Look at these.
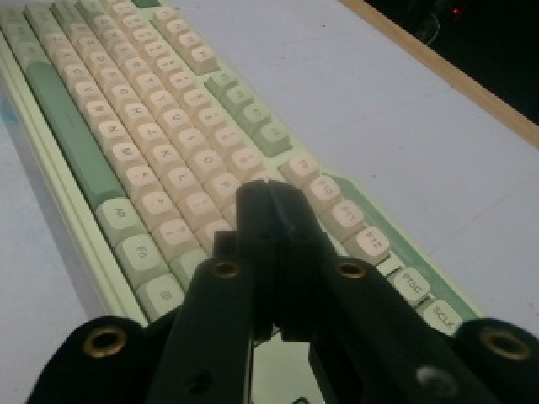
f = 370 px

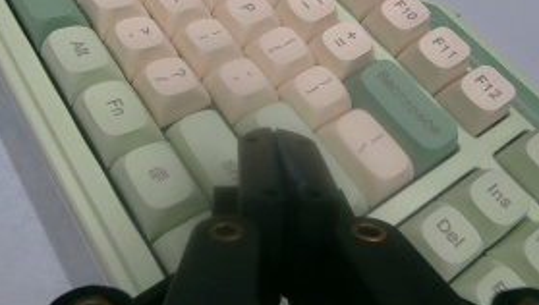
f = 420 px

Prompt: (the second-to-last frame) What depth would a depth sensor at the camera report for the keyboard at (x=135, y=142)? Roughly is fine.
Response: The estimated depth of the keyboard at (x=135, y=142) from the camera is 203 mm.

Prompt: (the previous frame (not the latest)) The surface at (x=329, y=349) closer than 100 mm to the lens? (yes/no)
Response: Yes.

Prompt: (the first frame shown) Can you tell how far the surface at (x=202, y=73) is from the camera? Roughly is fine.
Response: Looking through the camera, the surface at (x=202, y=73) is about 253 mm away.

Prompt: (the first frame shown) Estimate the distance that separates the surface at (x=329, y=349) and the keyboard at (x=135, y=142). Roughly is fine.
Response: Straight-line distance, the surface at (x=329, y=349) to the keyboard at (x=135, y=142): 170 mm.

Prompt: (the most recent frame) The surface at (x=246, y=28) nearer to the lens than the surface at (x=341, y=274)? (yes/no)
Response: No.

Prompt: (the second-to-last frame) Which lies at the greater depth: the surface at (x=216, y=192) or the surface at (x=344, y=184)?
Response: Comparing how far the surface at (x=216, y=192) and the surface at (x=344, y=184) are from the camera, the farther is the surface at (x=344, y=184).

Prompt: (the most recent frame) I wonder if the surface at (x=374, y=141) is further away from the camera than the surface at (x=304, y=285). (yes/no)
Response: Yes.

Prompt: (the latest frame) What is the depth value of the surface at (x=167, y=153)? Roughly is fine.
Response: The picture puts the surface at (x=167, y=153) at a depth of 107 mm.

